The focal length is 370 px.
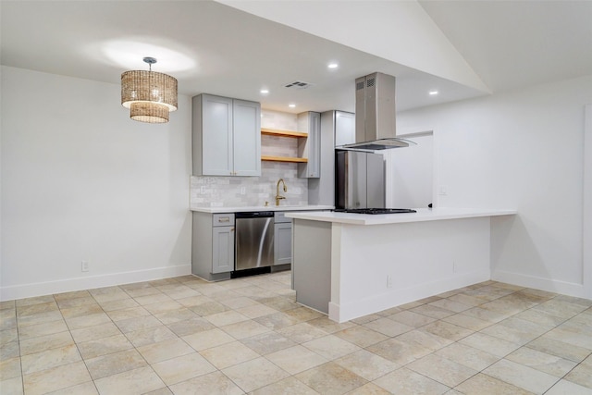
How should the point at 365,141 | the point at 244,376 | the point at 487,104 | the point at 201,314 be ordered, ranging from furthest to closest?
the point at 487,104 > the point at 365,141 > the point at 201,314 > the point at 244,376

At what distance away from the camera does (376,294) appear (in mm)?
3482

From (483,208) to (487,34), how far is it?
7.17 feet

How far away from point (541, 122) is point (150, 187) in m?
4.88

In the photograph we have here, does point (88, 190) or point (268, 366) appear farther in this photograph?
point (88, 190)

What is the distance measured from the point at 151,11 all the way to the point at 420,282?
350cm

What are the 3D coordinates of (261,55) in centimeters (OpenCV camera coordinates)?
(-33, -135, 350)

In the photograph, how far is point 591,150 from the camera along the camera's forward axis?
3.99 meters

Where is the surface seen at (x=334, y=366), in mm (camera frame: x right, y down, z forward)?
(248, 1095, 2381)

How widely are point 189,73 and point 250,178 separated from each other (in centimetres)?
197

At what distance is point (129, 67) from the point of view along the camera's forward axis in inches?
151

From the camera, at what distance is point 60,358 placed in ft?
8.21

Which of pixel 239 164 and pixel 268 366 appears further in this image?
pixel 239 164

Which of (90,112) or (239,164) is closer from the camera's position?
(90,112)

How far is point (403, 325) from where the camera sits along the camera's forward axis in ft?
10.3

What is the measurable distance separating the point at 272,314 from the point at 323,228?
3.01 ft

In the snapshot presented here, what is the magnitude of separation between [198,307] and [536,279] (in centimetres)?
394

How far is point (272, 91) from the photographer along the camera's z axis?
4766 millimetres

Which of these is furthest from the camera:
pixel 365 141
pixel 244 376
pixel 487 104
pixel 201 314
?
pixel 487 104

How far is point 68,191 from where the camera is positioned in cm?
416

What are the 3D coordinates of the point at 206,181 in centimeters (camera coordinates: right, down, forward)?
(-126, -22, 519)

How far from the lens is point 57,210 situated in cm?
411

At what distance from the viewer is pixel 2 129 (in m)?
3.79
